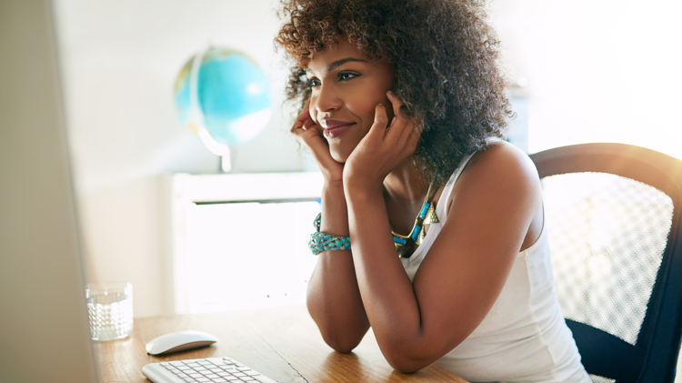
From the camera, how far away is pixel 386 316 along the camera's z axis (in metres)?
0.80

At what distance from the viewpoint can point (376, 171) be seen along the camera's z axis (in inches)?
37.2

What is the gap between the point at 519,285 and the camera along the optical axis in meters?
0.92

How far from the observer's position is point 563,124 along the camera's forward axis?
338cm

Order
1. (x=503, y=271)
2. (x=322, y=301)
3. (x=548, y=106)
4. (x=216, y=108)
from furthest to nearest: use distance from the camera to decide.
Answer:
(x=548, y=106)
(x=216, y=108)
(x=322, y=301)
(x=503, y=271)

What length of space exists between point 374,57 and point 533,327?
550mm

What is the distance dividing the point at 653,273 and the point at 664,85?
253 cm

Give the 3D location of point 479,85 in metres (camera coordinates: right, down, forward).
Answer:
(0.26, -0.20, 1.03)

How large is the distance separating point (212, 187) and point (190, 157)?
349 mm

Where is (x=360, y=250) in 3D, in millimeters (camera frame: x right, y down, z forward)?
(32, 95, 874)

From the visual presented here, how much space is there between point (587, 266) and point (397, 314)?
41 centimetres

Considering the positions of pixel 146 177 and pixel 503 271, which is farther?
pixel 146 177

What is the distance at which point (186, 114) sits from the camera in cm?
254

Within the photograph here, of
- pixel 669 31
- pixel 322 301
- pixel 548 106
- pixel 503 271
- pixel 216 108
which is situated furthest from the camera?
pixel 548 106

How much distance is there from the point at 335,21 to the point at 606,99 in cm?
273

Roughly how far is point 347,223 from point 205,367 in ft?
1.27

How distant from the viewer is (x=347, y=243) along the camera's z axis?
39.0 inches

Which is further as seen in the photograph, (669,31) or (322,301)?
(669,31)

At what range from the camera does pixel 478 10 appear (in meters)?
1.07

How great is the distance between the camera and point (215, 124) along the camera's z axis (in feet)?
8.08

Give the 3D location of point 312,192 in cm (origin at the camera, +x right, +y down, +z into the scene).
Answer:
(-16, 1, 305)

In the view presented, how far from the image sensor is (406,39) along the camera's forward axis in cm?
97

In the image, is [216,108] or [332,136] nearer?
[332,136]
